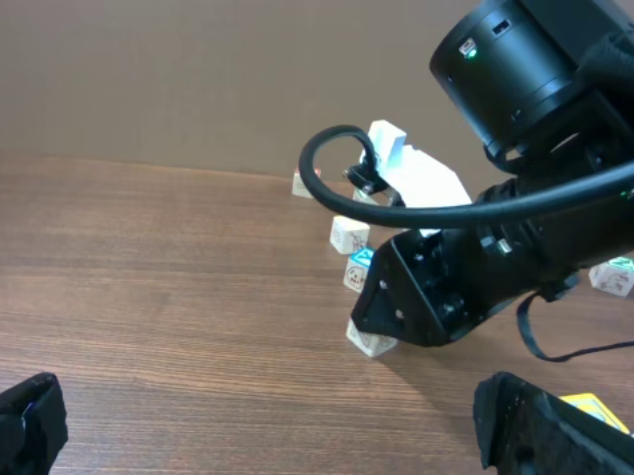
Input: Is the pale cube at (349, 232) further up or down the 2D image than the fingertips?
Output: Up.
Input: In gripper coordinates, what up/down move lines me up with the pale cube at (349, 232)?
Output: Down 11.4 cm.
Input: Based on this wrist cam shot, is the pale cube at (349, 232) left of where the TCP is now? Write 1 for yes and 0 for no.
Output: 0
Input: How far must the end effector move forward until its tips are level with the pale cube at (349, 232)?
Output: Around 33.5 cm.
